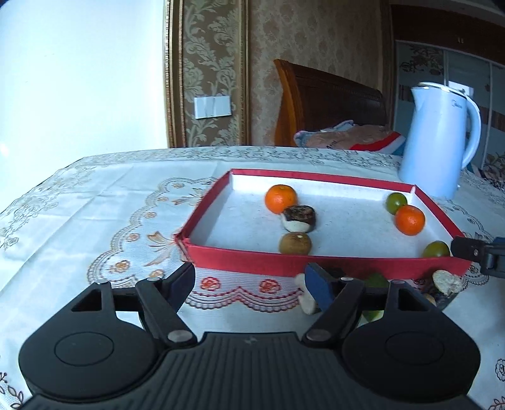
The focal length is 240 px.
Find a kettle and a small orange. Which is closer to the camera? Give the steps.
Kettle: at (435, 154), depth: about 35.2 cm
Small orange: at (281, 197), depth: about 29.4 cm
Compare the depths: 29.4 < 35.2
Answer: small orange
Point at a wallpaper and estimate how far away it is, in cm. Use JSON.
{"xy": [335, 37], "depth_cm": 138.8}
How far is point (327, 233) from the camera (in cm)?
26.9
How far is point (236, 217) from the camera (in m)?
0.301
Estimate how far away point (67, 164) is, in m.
0.675
